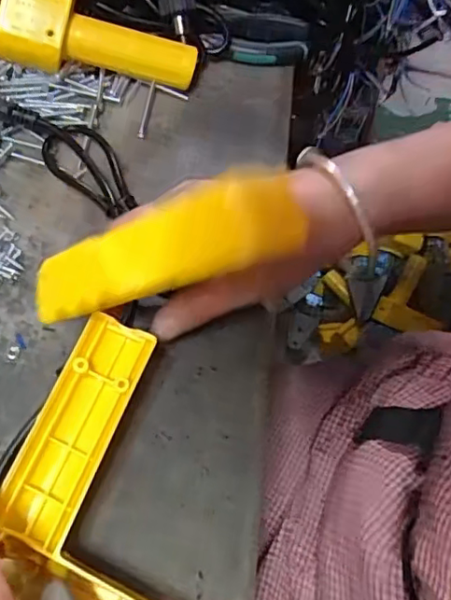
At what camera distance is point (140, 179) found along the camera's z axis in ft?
1.26

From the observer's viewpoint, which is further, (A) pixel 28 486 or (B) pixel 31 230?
(B) pixel 31 230

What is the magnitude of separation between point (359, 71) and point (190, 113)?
23.4cm

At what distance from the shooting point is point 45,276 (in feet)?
0.80

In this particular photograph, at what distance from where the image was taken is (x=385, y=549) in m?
0.38

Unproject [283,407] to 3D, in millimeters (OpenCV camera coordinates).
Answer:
(49, 94, 549)

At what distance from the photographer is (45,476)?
0.26 meters

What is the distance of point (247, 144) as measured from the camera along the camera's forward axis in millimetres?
425

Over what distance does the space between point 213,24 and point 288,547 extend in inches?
15.73

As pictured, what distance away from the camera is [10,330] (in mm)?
316

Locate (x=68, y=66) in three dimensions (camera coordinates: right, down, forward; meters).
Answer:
(-0.119, -0.179, 0.415)

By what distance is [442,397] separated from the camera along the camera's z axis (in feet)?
1.47

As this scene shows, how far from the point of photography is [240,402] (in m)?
0.32

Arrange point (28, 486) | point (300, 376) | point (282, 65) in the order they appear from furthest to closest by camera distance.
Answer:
point (300, 376)
point (282, 65)
point (28, 486)

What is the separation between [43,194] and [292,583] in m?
0.32

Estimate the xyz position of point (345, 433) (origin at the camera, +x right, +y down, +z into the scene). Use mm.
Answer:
(90, 101, 486)

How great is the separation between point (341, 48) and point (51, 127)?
11.88 inches

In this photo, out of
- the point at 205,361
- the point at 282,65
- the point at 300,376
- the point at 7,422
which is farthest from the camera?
the point at 300,376

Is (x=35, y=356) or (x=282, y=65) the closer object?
(x=35, y=356)

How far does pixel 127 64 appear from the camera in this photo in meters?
0.40

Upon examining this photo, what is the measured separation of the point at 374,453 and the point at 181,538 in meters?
0.19

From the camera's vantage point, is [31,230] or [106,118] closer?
[31,230]
